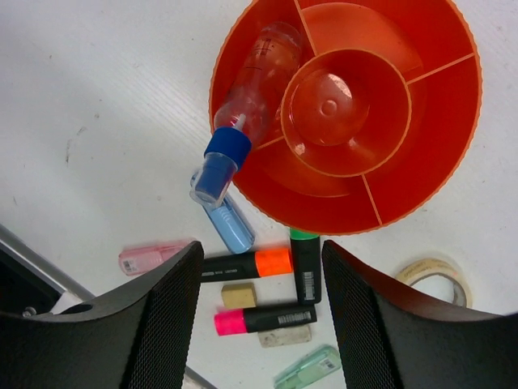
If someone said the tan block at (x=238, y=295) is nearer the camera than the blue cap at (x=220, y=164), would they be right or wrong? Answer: wrong
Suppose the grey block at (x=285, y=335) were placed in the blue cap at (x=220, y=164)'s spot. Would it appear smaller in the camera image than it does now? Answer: no
